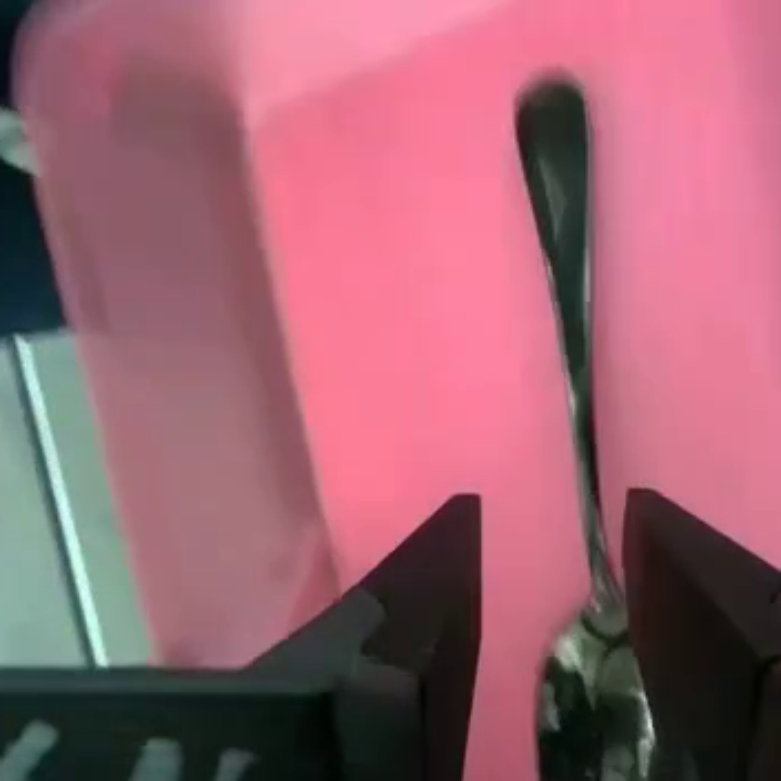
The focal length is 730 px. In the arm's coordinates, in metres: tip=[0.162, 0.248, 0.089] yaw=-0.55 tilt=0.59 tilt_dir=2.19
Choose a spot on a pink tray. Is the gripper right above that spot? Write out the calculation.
Pink tray: at (777, 333)
Where the gripper would land: (691, 440)
Error right in the image ≈ 0.018 m
Error up in the image ≈ 0.026 m
Image right, in the arm's axes = (cos(yaw), sin(yaw)) = (cos(-0.55), sin(-0.55)) = (0.853, -0.523)
Image up, in the arm's axes = (-sin(yaw), cos(yaw)) = (0.523, 0.853)
Move = error right · image right + error up · image up = 0.018 · (0.853, -0.523) + 0.026 · (0.523, 0.853) = (0.029, 0.013) m
Goal = tip + move = (0.162, 0.248) + (0.029, 0.013) = (0.191, 0.261) m
Length of the move = √(0.029² + 0.013²) = 0.032 m
Lined up (within 0.02 m)? 0.032 ≥ 0.02, so no
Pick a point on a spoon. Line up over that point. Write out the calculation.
Spoon: at (580, 404)
Where the gripper would land: (691, 440)
Error right in the image ≈ -0.027 m
Error up in the image ≈ 0.008 m
Image right, in the arm's axes = (cos(yaw), sin(yaw)) = (cos(-0.55), sin(-0.55)) = (0.853, -0.523)
Image up, in the arm's axes = (-sin(yaw), cos(yaw)) = (0.523, 0.853)
Move = error right · image right + error up · image up = -0.027 · (0.853, -0.523) + 0.008 · (0.523, 0.853) = (-0.019, 0.021) m
Goal = tip + move = (0.162, 0.248) + (-0.019, 0.021) = (0.143, 0.269) m
Length of the move = √((-0.019)² + 0.021²) = 0.028 m
Lined up before the move (within 0.02 m)? 0.028 ≥ 0.02, so no
